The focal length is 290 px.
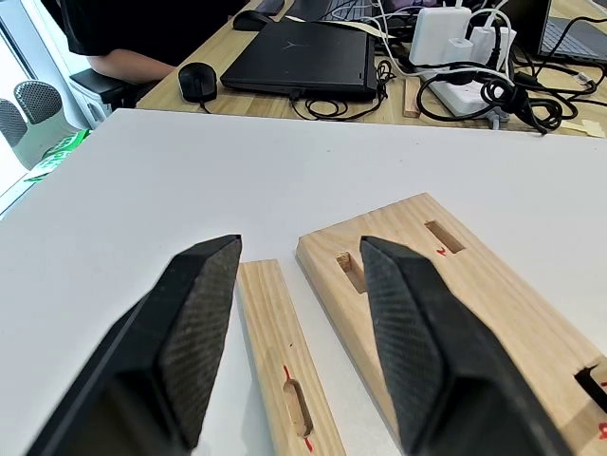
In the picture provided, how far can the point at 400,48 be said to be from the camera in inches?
23.68

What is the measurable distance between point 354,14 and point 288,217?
708 millimetres

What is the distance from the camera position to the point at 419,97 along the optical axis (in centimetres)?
43.2

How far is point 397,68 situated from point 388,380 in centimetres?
60.6

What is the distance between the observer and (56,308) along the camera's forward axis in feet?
0.753

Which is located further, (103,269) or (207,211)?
(207,211)

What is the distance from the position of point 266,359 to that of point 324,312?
6.1cm

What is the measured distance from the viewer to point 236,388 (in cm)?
19.1

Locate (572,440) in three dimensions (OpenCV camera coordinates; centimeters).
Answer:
(14.6, 11.0, 15.2)

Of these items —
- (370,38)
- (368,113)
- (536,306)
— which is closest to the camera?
(536,306)

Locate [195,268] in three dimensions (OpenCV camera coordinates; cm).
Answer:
(-2.6, 0.8, 7.0)

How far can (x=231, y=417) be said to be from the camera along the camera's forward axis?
0.593ft

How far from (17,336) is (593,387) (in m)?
0.389

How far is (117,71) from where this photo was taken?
2.508 feet

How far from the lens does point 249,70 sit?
493 millimetres

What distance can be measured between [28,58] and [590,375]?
6.030ft

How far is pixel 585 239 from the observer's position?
26.3 centimetres

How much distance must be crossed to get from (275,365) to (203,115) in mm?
377

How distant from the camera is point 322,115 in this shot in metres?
0.439

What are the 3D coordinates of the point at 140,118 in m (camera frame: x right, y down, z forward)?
(-0.234, -0.170, 0.421)

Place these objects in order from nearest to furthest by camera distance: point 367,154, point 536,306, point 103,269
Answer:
point 536,306
point 103,269
point 367,154

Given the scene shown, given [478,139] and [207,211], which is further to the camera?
[478,139]

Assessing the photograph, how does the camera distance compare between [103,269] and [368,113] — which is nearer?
[103,269]
